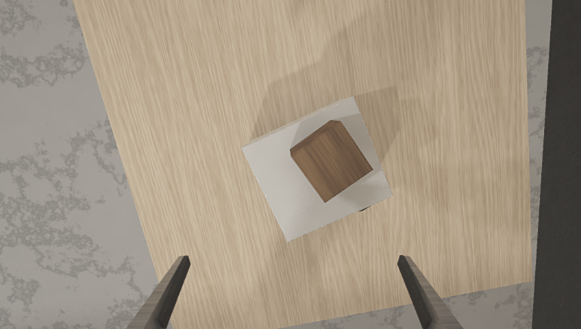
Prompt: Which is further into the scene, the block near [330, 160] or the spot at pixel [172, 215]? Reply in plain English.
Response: The spot at pixel [172, 215] is the more distant one.

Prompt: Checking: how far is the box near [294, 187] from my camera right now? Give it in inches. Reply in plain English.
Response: Depth: 9.6 inches.

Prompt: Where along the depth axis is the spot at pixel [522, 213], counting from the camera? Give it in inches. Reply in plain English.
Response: Estimated at 12.6 inches.

